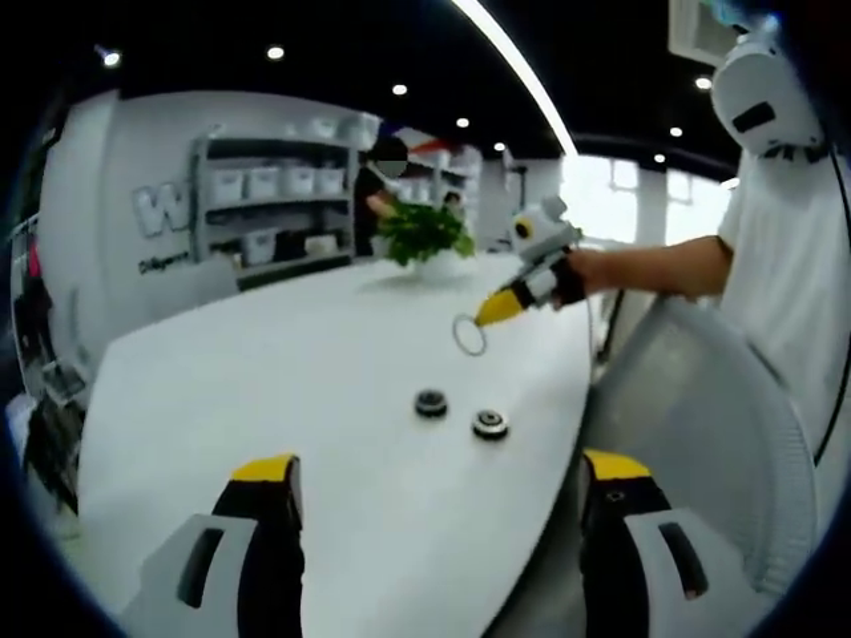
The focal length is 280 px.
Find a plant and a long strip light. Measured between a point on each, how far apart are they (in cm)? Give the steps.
Plant: pixel (420, 231), depth ≈ 90.6 cm
Long strip light: pixel (563, 138), depth ≈ 344.5 cm
Difference in the image plane ≈ 341.7 cm
Depth difference = 344.5 − 90.6 = 253.9 cm
Total distance = √(difference in the image plane² + depth difference²) = √(341.7² + 253.9²) = 425.7 cm
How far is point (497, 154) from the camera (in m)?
4.593
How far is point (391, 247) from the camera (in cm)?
98.0
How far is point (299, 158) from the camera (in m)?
2.218
